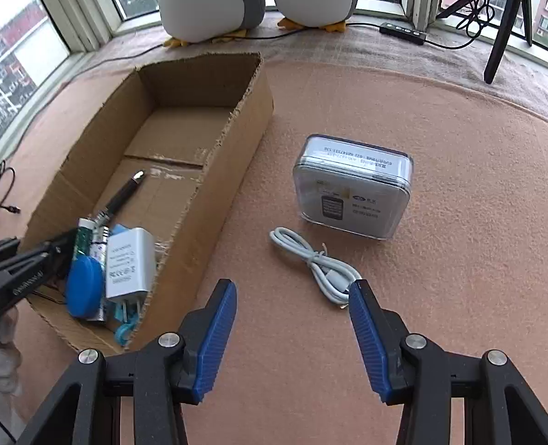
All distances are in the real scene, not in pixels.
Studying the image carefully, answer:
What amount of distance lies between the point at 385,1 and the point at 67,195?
0.534 m

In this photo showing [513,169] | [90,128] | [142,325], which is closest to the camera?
[142,325]

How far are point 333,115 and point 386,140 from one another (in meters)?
0.058

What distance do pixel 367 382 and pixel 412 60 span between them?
36.2cm

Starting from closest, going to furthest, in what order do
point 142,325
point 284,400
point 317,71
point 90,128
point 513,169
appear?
point 142,325, point 284,400, point 513,169, point 90,128, point 317,71

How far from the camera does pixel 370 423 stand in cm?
14.4

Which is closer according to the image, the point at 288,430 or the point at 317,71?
the point at 288,430

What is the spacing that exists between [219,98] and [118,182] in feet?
0.456

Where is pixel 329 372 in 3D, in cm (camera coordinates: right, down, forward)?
(3.5, 9.9, 16.5)

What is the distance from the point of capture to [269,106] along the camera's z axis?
251mm

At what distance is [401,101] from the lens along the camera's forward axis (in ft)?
0.844

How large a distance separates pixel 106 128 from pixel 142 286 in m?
0.190

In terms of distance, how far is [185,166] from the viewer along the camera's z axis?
25.4cm

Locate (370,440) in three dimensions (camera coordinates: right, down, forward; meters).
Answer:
(0.060, 0.144, 0.138)

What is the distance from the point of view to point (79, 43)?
1.585 ft

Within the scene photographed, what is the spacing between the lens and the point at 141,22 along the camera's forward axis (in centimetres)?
48.6

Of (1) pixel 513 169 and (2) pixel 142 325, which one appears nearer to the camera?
(2) pixel 142 325

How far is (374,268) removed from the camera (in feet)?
0.623

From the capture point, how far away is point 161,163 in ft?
0.862

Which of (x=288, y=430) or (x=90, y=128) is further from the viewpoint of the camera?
(x=90, y=128)

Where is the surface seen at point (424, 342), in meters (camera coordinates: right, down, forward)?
(0.045, 0.037, 0.072)

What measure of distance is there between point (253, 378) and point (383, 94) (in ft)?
0.952

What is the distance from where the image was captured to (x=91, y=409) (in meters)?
0.048
